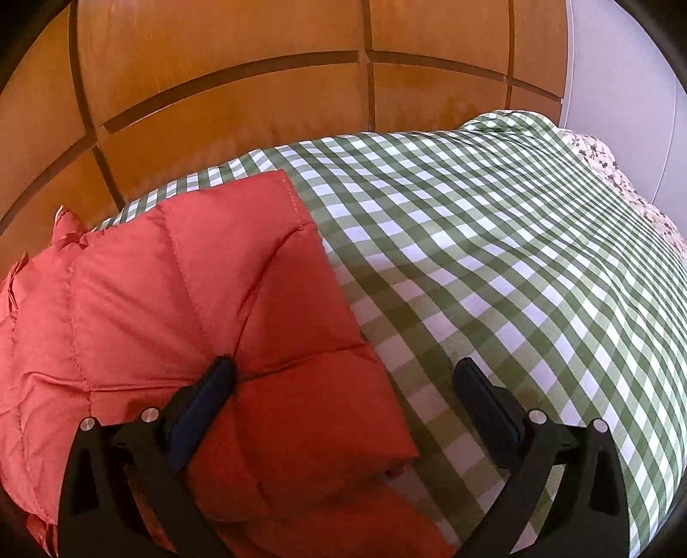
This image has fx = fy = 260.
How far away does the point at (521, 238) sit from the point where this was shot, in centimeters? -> Around 21.0 cm.
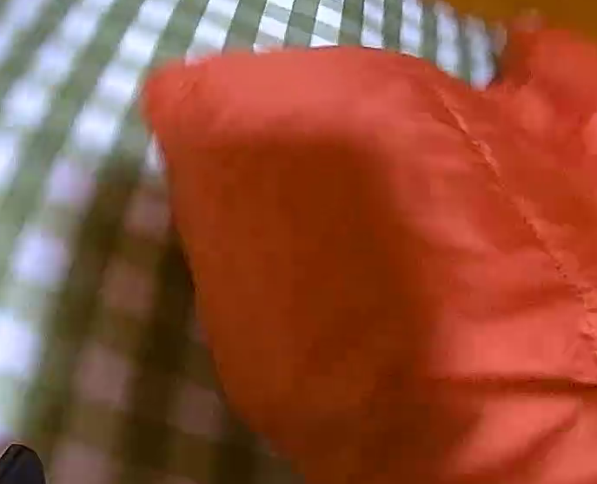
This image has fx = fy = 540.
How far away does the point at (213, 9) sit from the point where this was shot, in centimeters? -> Around 28.5 cm.
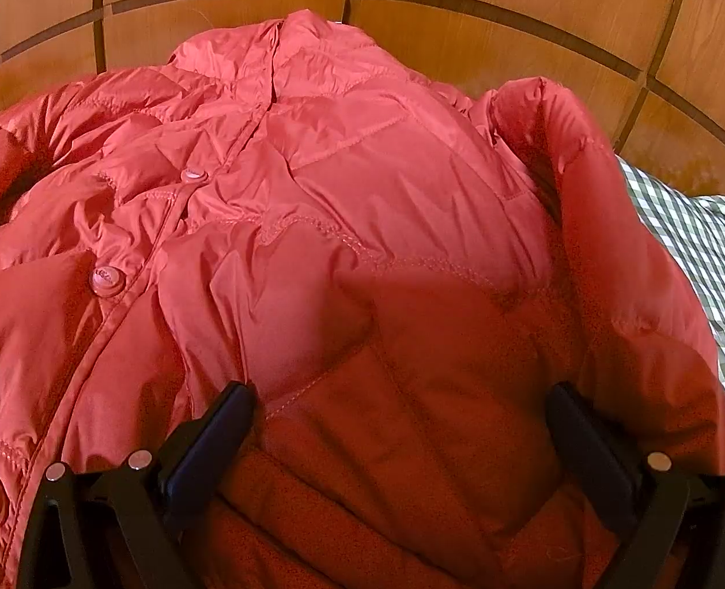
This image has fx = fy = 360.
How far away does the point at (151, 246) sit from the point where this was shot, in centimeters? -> Around 14.6 cm.
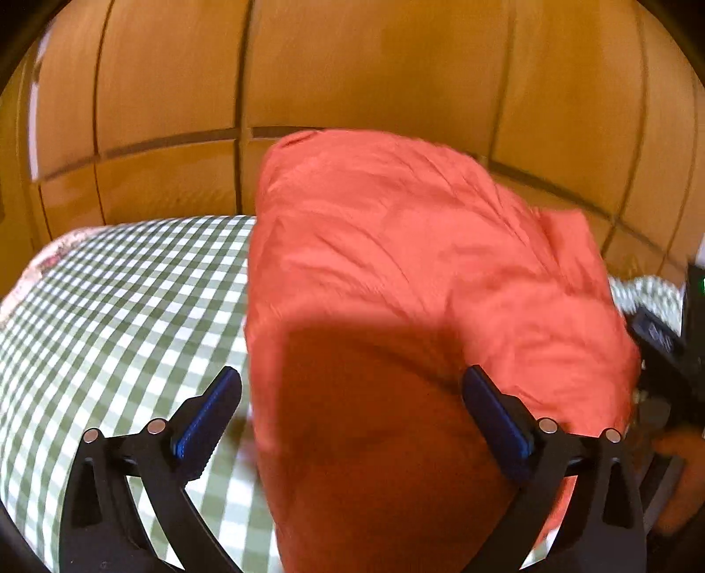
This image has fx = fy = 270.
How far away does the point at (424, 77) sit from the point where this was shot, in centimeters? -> Around 30.1 cm.
